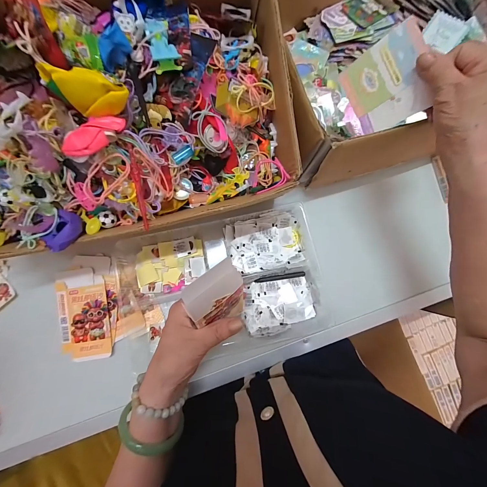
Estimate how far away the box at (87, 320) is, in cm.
39.7
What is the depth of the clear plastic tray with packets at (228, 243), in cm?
39.4
